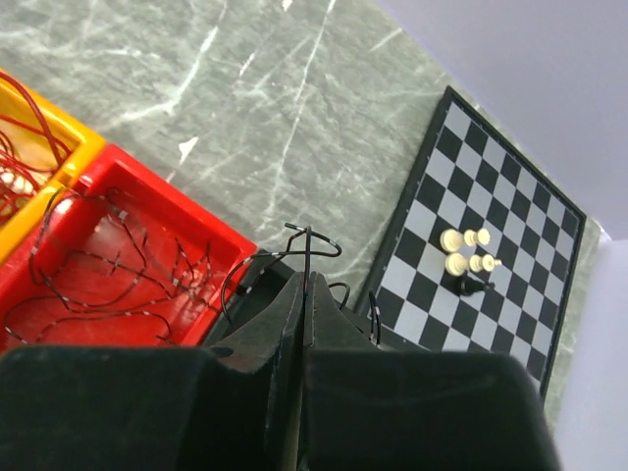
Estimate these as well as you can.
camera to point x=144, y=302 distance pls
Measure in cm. 31.2cm
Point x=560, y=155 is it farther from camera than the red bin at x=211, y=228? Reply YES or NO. YES
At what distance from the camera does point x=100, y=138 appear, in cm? 24.4cm
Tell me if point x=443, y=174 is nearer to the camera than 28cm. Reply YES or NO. NO
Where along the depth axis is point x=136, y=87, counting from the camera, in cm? 32.9cm
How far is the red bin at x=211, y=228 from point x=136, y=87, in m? 0.158m
